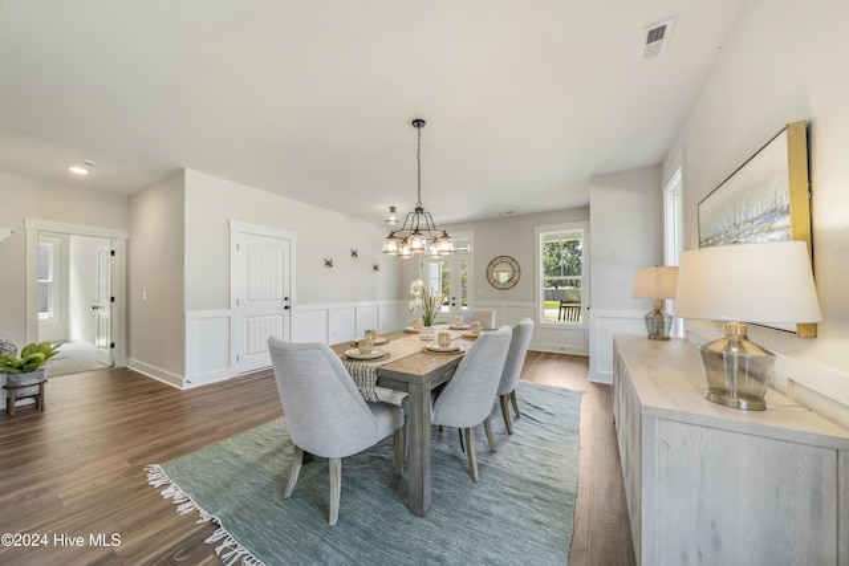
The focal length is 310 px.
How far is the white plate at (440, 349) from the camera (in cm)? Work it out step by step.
Endpoints: (423, 349), (461, 349)
Actual size ≈ 26.4 cm
Size in pixels = 461 - 423 = 38 px
Depth = focal length · actual size / size in pixels = 310 · 26.4 / 38 = 215.4 cm
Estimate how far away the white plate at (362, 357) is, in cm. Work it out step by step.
Endpoints: (345, 354), (387, 354)
Actual size ≈ 26.8 cm
Size in pixels = 387 - 345 = 42 px
Depth = focal length · actual size / size in pixels = 310 · 26.8 / 42 = 197.8 cm
